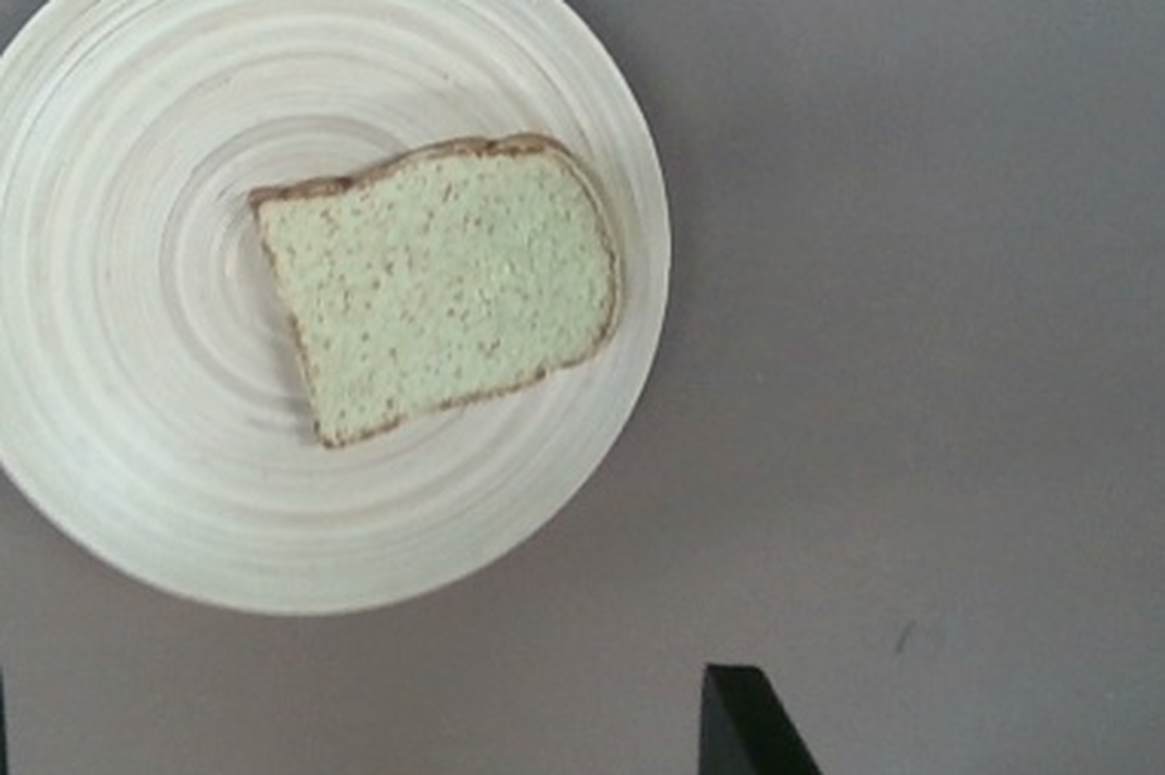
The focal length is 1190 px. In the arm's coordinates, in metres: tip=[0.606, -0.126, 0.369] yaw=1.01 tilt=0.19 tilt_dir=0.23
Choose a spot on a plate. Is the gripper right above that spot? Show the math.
Plate: pixel (251, 47)
Where the gripper would land: (291, 260)
Gap right in the image ≈ -0.012 m
Gap up in the image ≈ 0.088 m
Image right, in the arm's axes = (cos(yaw), sin(yaw)) = (cos(1.01), sin(1.01)) = (0.532, 0.847)
Image up, in the arm's axes = (-sin(yaw), cos(yaw)) = (-0.847, 0.532)
Move = gap right · image right + gap up · image up = -0.012 · (0.532, 0.847) + 0.088 · (-0.847, 0.532) = (-0.081, 0.037) m
Goal = tip + move = (0.606, -0.126) + (-0.081, 0.037) = (0.525, -0.089) m
Distance to move = √((-0.081)² + 0.037²) = 0.089 m
Lined up (within 0.02 m)? 0.089 ≥ 0.02, so no
